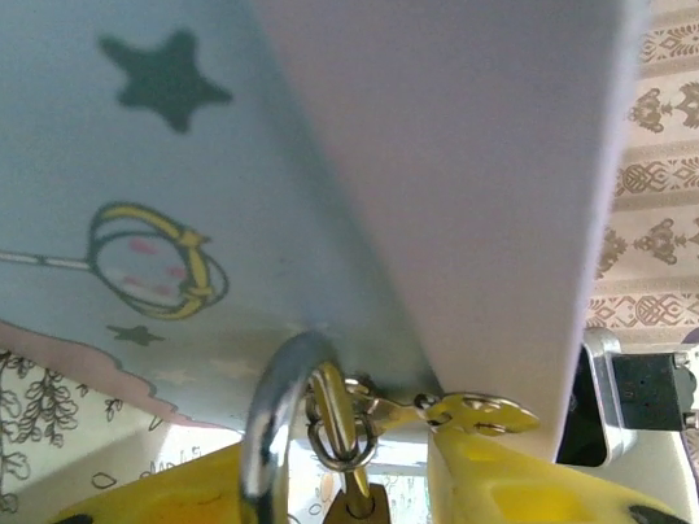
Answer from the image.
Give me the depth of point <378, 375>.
It's 7.6 centimeters away.
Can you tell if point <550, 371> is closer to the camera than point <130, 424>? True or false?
true
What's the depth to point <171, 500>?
Looks like 7.1 centimeters.
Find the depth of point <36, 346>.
Depth: 7.1 centimeters.
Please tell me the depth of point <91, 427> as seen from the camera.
It's 8.4 centimeters away.
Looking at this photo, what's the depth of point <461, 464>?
Looks like 7.5 centimeters.
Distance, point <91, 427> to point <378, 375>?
Estimated: 5.0 centimeters.
